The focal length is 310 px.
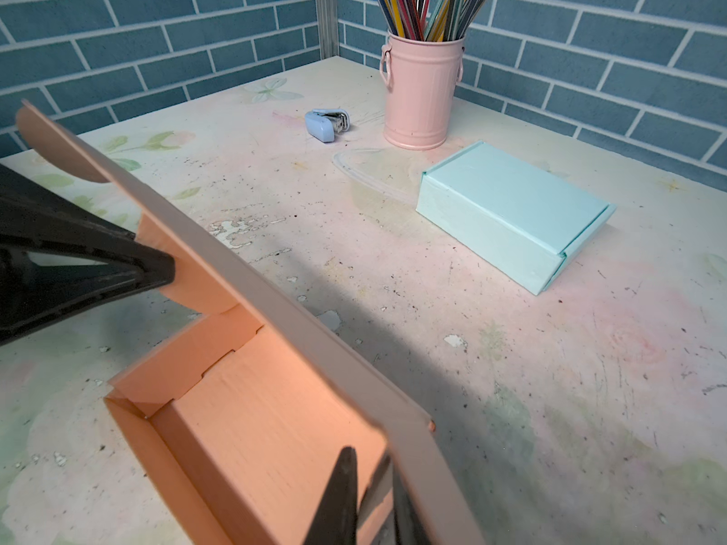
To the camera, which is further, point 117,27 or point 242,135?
point 117,27

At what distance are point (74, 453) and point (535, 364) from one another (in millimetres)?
312

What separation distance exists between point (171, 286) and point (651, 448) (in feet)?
1.000

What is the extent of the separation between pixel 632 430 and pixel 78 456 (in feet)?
1.158

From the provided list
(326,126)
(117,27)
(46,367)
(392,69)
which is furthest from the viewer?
(117,27)

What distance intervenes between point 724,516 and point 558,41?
53.3 centimetres

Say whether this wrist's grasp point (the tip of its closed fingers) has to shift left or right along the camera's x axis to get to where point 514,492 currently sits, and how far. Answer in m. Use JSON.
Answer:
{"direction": "right", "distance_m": 0.087}

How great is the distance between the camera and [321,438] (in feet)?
0.619

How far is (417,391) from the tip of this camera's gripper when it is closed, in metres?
0.129

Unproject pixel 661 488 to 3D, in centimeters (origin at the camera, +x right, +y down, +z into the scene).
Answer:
(17.9, 12.1, 17.4)

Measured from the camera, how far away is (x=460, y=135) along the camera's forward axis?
0.465m

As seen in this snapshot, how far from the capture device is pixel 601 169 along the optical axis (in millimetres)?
407

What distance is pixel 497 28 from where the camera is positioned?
49.9cm

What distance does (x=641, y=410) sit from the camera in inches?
8.02

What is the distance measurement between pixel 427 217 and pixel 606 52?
1.161ft

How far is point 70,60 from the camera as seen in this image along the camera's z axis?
1.545 feet

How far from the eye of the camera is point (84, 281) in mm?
147

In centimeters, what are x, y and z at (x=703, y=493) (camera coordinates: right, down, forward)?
(20.3, 12.3, 17.2)

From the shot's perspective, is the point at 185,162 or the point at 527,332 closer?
the point at 527,332

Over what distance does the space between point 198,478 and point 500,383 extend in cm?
20.3

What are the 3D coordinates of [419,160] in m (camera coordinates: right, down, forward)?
(0.076, -0.140, 0.418)

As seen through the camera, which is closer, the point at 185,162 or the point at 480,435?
the point at 480,435

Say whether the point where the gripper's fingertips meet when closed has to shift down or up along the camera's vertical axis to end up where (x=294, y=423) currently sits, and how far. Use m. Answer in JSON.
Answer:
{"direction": "down", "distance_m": 0.037}

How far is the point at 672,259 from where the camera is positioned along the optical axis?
29.8 centimetres

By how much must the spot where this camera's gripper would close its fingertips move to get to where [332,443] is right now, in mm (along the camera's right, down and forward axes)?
(-20, 45, 95)

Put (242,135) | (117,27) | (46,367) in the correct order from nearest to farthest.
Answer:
(46,367)
(242,135)
(117,27)

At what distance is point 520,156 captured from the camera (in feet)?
1.399
